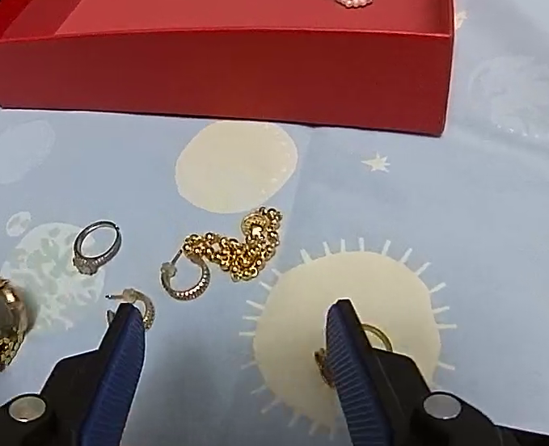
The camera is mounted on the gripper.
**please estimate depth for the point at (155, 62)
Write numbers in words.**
Nineteen centimetres

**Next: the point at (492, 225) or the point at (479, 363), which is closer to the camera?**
The point at (479, 363)

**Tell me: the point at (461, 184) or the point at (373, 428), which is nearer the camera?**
The point at (373, 428)

